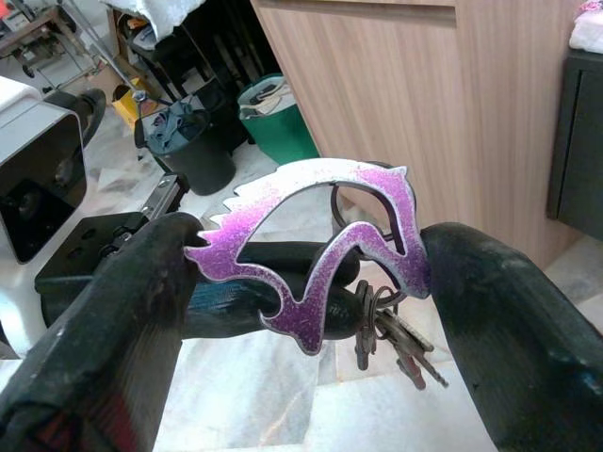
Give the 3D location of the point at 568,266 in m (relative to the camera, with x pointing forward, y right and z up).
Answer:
(0.817, 0.573, -0.093)

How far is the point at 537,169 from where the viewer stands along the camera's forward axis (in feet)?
1.912

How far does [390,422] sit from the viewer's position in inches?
32.38

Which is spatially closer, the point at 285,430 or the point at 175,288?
the point at 175,288

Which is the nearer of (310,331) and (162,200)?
(310,331)

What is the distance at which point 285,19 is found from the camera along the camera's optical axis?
0.774m

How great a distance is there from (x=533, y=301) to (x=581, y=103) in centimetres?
59.2

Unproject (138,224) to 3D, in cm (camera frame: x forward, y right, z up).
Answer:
(15.2, -6.5, 0.0)

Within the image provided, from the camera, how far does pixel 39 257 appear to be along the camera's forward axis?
0.137 meters

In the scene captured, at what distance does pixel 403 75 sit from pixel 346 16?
14.2cm

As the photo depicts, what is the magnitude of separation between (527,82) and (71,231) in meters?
0.529

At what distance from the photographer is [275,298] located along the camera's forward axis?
93mm

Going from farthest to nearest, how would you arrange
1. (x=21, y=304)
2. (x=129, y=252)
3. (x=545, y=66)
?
1. (x=545, y=66)
2. (x=21, y=304)
3. (x=129, y=252)

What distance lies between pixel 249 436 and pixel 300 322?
3.260 feet

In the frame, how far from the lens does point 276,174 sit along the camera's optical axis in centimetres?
9.0

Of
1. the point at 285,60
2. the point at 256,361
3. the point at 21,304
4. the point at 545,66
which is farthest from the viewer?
the point at 256,361

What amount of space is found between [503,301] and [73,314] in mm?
71

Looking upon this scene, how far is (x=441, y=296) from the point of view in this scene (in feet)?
0.284

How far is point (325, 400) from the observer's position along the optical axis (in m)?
0.913

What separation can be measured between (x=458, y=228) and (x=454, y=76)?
0.476 metres

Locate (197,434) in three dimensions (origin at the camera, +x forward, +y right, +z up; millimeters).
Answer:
(1006, -277, -558)

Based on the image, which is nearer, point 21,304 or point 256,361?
point 21,304

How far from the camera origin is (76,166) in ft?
0.478
